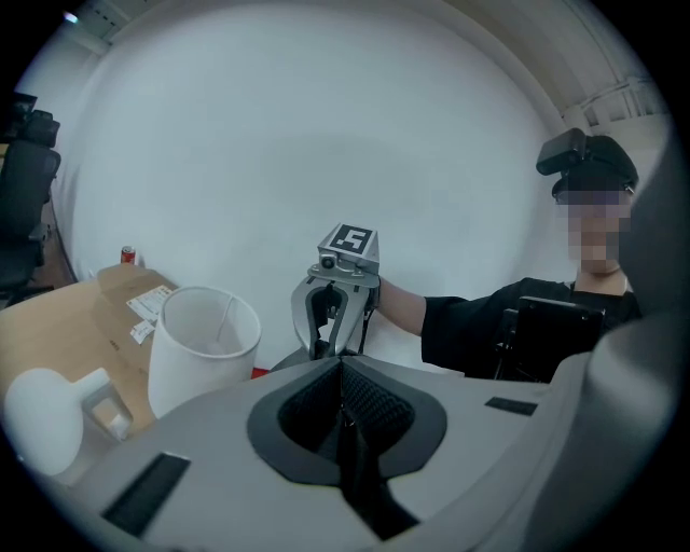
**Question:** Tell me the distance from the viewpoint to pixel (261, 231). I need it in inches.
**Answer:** 15.7in, roughly.

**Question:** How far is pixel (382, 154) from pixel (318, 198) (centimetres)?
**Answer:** Straight line: 21.4cm.

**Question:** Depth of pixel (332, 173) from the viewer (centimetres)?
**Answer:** Depth: 38.0cm.

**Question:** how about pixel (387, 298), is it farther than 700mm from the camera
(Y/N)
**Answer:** N

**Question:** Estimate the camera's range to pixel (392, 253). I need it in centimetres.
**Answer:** Its depth is about 44.6cm.

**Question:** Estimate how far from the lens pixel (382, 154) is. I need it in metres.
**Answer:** 0.376m.

